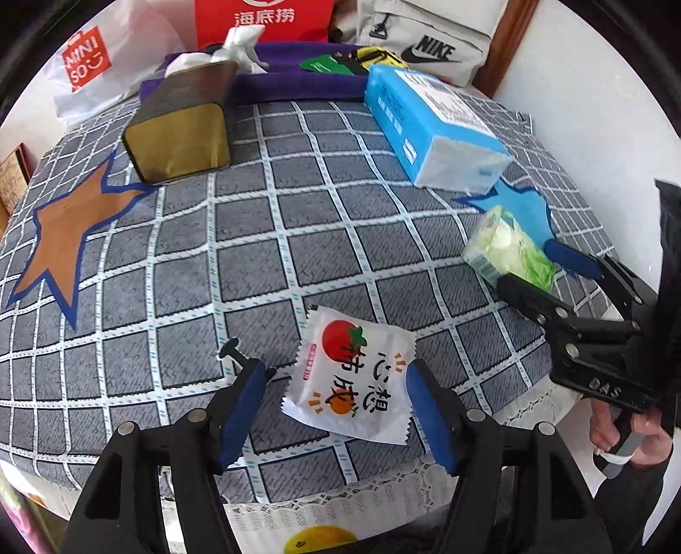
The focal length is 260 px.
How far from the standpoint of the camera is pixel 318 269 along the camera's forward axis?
0.484ft

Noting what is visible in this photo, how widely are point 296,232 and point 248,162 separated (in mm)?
82

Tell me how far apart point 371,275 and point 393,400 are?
0.071m

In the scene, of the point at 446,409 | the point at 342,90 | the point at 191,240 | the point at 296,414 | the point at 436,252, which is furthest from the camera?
the point at 342,90

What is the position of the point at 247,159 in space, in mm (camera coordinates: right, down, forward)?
(-70, -108, 178)

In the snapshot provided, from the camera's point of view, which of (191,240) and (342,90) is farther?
(342,90)

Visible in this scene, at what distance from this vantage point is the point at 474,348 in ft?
0.471

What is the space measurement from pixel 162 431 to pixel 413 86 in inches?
11.44

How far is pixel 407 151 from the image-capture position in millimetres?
185

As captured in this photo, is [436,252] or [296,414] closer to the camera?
[296,414]

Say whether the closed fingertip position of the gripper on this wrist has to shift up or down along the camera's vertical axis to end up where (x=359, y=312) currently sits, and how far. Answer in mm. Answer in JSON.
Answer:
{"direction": "up", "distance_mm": 26}

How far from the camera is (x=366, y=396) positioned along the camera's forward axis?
123mm

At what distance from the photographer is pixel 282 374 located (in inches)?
4.83

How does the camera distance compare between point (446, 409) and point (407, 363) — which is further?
point (407, 363)

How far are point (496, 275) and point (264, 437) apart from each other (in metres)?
0.169

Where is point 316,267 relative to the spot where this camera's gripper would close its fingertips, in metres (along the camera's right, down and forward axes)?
(-0.011, -0.051, 0.017)

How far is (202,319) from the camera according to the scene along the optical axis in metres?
0.125

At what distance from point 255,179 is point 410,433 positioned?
0.190 meters

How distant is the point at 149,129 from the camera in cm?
11.5

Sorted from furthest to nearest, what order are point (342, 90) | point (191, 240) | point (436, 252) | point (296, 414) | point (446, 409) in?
1. point (342, 90)
2. point (436, 252)
3. point (191, 240)
4. point (296, 414)
5. point (446, 409)

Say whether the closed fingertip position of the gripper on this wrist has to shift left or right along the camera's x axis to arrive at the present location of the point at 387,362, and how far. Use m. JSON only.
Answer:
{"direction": "right", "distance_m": 0.027}

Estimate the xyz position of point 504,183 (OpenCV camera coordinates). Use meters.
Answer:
(0.187, -0.125, 0.227)

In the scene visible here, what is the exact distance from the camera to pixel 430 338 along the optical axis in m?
0.143

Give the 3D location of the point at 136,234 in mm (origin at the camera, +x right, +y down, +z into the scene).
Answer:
(-137, -43, 137)

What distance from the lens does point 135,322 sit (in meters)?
0.117

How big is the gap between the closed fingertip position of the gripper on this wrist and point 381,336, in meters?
0.029

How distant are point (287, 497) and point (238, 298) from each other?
0.105 m
